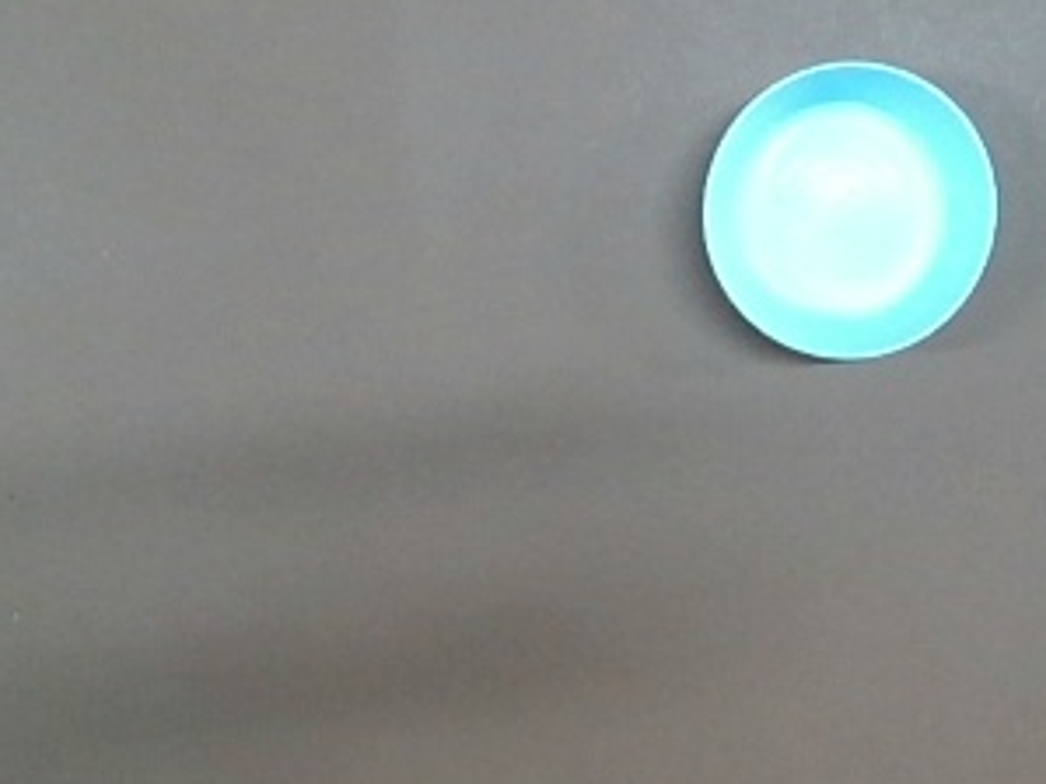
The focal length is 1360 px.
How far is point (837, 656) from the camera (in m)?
0.628
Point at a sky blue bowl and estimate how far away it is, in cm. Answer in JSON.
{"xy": [848, 190], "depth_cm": 58.9}
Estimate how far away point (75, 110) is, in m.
0.594
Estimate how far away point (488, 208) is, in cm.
59.7
